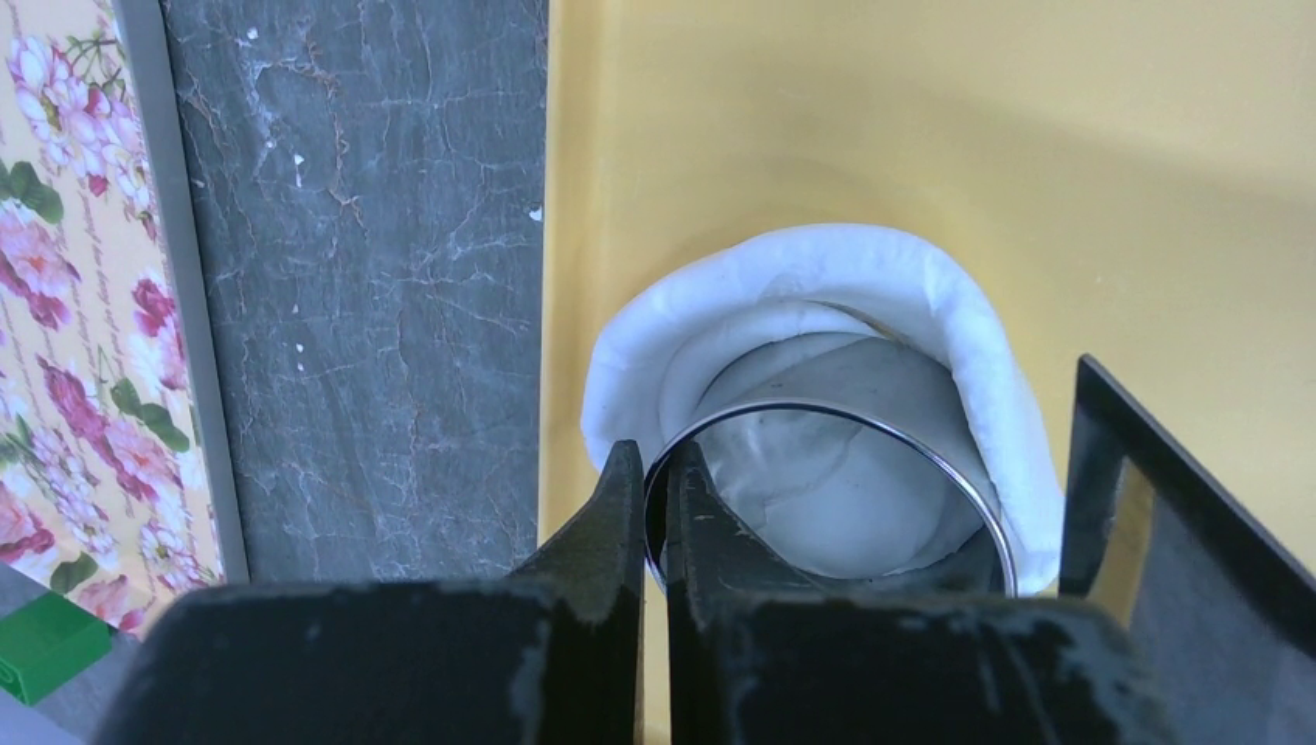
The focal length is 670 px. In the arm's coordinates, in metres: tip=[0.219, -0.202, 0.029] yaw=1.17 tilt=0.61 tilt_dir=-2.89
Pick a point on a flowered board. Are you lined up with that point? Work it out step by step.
Flowered board: pixel (107, 512)
Spot straight below the gripper: (693, 418)
Gap right in the image ≈ -0.274 m
Gap up in the image ≈ -0.097 m
Image right, in the arm's axes = (cos(yaw), sin(yaw)) = (cos(1.17), sin(1.17)) = (0.390, 0.921)
Image up, in the arm's axes = (-sin(yaw), cos(yaw)) = (-0.921, 0.390)
Move = gap right × image right + gap up × image up = -0.274 × (0.390, 0.921) + (-0.097) × (-0.921, 0.390) = (-0.018, -0.290) m
New position = tip + move = (0.219, -0.202) + (-0.018, -0.290) = (0.201, -0.492) m
Distance to move = √((-0.018)² + (-0.290)²) = 0.291 m
Lined up (within 0.02 m)? 0.291 ≥ 0.02, so no
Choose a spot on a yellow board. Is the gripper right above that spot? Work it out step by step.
Yellow board: pixel (1076, 138)
Spot straight below the gripper: (693, 418)
Gap right in the image ≈ 0.070 m
Gap up in the image ≈ 0.068 m
Image right, in the arm's axes = (cos(yaw), sin(yaw)) = (cos(1.17), sin(1.17)) = (0.390, 0.921)
Image up, in the arm's axes = (-sin(yaw), cos(yaw)) = (-0.921, 0.390)
Move = gap right × image right + gap up × image up = 0.070 × (0.390, 0.921) + 0.068 × (-0.921, 0.390) = (-0.035, 0.091) m
New position = tip + move = (0.219, -0.202) + (-0.035, 0.091) = (0.184, -0.111) m
Distance to move = √((-0.035)² + 0.091²) = 0.097 m
Lined up (within 0.02 m)? 0.097 ≥ 0.02, so no
